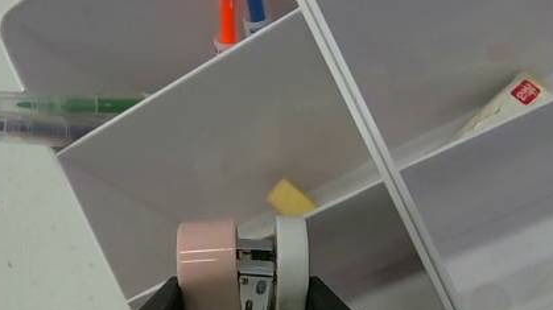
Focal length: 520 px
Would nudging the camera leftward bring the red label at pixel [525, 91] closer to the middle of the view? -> no
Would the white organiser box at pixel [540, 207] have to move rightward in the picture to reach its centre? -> no
